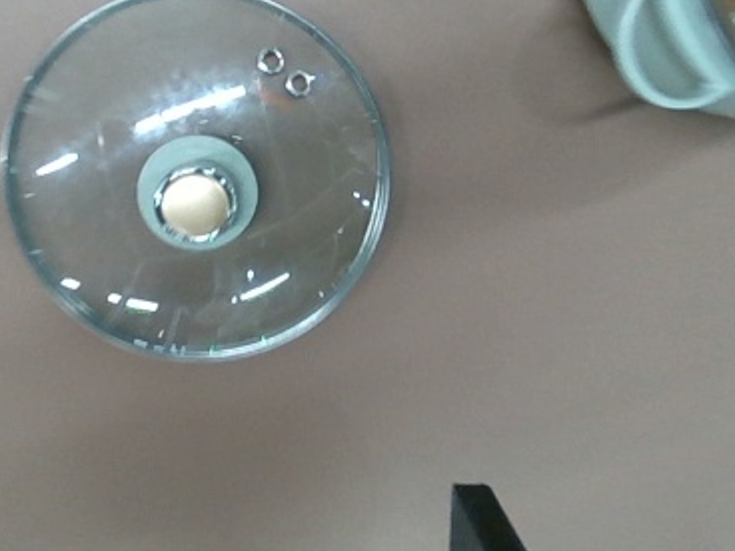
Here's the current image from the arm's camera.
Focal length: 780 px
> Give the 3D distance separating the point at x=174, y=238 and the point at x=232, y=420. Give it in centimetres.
It's about 15.3 cm.
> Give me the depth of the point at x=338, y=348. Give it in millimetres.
528 mm from the camera.
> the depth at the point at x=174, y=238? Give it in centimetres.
The camera is 44.2 cm from the point at x=174, y=238.
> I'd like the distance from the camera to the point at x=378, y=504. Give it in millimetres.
It's 577 mm away.
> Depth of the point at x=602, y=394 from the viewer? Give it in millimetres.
Roughly 574 mm.
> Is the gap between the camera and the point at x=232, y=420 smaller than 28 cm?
No
